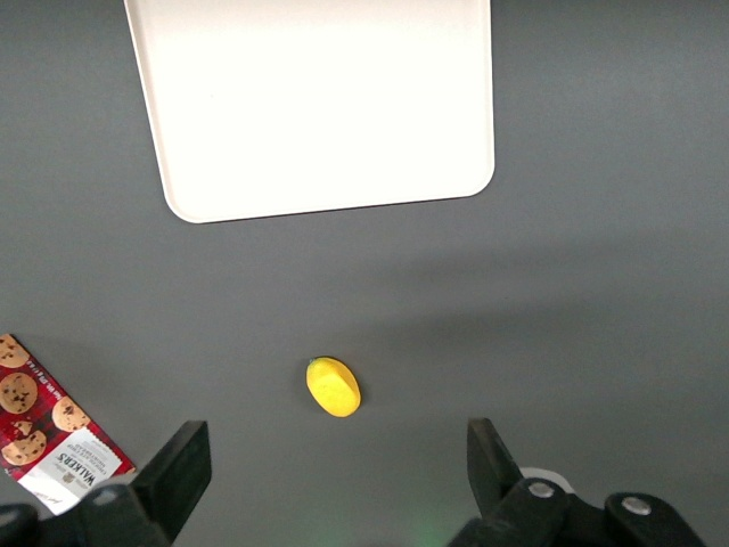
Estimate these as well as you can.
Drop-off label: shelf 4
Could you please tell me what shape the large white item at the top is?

It looks like a rectangle with rounded corners.

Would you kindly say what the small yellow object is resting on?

A grey surface.

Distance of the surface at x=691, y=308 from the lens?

576 mm

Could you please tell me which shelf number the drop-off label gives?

Shelf 4.

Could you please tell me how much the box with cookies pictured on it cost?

The photo can't show its price.

